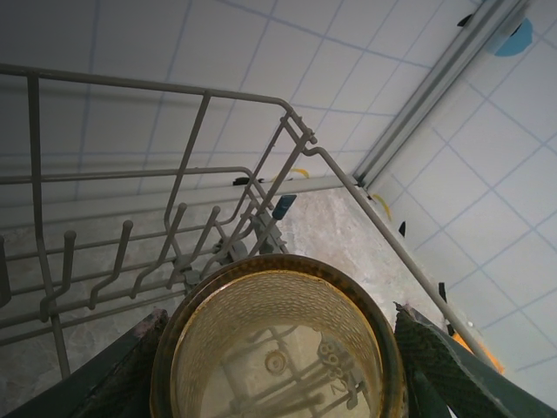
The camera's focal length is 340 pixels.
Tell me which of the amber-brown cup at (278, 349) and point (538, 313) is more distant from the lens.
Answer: Point (538, 313)
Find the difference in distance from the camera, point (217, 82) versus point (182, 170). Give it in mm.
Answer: About 73 mm
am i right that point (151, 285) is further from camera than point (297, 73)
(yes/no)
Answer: No
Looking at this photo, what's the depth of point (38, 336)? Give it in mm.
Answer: About 227 mm
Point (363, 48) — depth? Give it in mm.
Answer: About 381 mm
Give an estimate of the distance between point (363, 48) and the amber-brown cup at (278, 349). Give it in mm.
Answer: About 372 mm
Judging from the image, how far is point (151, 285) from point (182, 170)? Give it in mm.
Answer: About 97 mm
